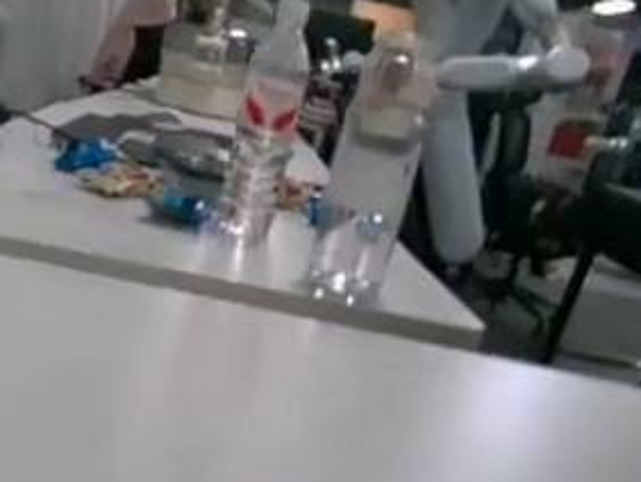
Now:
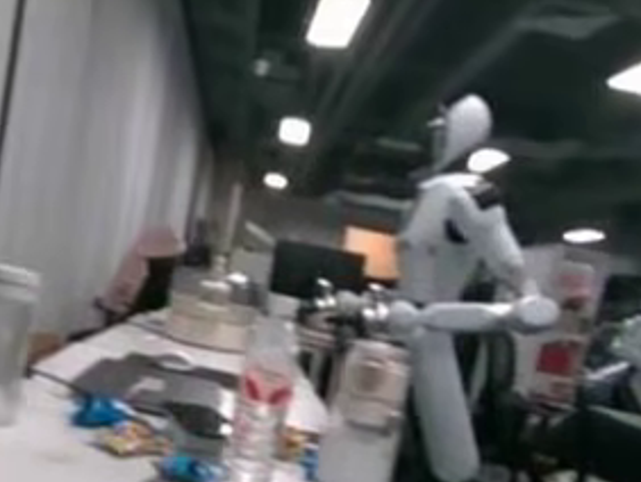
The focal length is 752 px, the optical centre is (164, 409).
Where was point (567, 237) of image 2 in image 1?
[596, 8]
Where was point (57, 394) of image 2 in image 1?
[39, 141]
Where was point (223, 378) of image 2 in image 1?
[219, 139]
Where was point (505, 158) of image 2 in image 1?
out of view
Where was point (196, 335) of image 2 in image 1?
[189, 100]
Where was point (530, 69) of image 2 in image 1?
out of view
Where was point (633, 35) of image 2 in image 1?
out of view
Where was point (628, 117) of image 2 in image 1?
out of view
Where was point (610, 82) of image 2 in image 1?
out of view
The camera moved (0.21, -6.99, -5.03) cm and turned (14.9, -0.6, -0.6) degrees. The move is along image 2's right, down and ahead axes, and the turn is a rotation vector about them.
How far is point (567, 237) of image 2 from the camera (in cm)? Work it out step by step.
Match in image 1: (596, 8)
Lens distortion: small
Corrected for the turn = (596, 8) rotated by (-14.9, 0.6, 0.6) degrees = (568, 236)
Shift in x = 568 - 567 = 1 px, too small to triangulate
Depth ≈ 671.5 cm
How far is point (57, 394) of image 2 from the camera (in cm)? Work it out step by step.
Match in image 1: (39, 141)
Lens distortion: small
Corrected for the turn = (39, 141) rotated by (-14.9, 0.6, 0.6) degrees = (55, 346)
Shift in y = 346 - 394 = -48 px
Pixels from centre = 346 - 409 = -63 px
Depth = (focal length · move down - pixels from centre · move ahead) / shift = (752 · (-6.99) - (-63) · (-5.03)) / (-48) = (-5256.48 - 316.89) / (-48) = -5573.37 / (-48) = 116.1 cm
